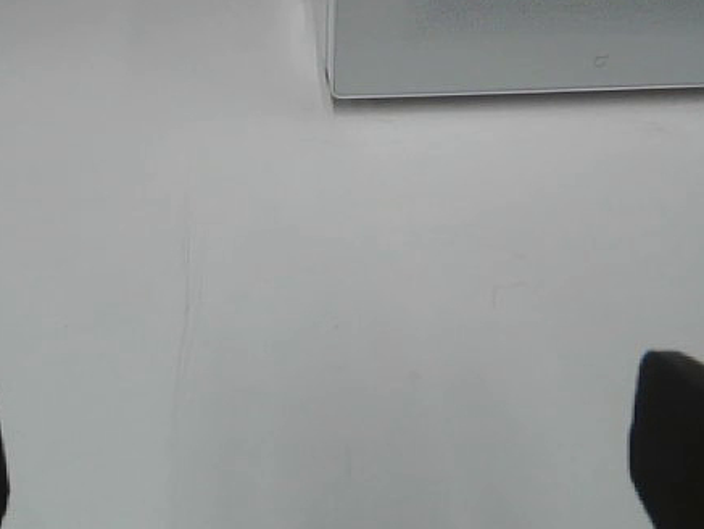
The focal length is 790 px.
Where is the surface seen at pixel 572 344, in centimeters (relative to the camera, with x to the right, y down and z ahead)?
(11.9, 4.3, 43.9)

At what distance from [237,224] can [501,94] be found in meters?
0.216

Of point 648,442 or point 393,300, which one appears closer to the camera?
point 648,442

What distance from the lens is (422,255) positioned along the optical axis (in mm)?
473

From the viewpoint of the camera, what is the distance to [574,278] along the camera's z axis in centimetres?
46.6

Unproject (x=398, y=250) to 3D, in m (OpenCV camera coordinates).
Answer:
(0.028, -0.008, 0.475)

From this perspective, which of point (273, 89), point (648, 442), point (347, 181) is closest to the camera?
point (648, 442)

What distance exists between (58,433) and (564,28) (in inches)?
14.91

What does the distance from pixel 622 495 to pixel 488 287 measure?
129 millimetres

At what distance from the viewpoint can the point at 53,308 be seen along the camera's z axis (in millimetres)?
440

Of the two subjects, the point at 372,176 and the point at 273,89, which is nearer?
the point at 372,176

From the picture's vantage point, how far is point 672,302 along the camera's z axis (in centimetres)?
45.8

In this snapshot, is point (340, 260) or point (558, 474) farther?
point (340, 260)

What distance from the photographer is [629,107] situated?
55.9cm

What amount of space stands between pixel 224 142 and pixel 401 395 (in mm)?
217

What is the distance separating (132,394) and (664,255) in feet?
1.026

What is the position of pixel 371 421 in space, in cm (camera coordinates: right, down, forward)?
(1.0, 7.9, 40.6)

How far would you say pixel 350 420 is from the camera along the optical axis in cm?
40.7

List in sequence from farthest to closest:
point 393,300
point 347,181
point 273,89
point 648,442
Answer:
1. point 273,89
2. point 347,181
3. point 393,300
4. point 648,442

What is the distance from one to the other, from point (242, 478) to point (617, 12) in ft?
1.169

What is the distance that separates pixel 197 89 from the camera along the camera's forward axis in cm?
55.9

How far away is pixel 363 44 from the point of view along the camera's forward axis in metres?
0.495

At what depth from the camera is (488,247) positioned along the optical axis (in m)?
0.479
